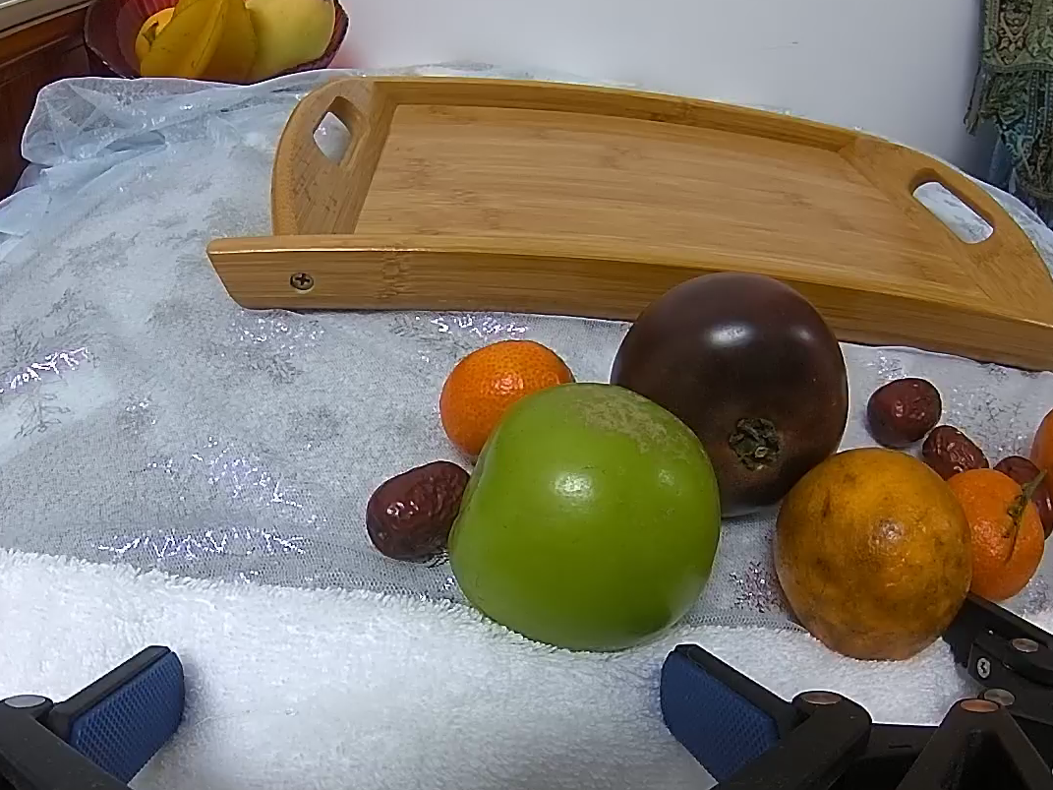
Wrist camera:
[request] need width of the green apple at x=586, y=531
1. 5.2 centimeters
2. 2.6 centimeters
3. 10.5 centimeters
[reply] 1
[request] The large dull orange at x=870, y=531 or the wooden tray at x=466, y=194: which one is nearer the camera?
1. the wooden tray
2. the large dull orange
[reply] 2
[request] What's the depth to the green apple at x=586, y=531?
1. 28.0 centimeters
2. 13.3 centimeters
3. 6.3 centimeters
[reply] 2
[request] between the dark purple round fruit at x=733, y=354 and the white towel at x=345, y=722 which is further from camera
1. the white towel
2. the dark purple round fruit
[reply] 2
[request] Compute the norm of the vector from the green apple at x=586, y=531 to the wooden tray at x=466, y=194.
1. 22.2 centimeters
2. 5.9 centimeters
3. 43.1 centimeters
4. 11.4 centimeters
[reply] 1
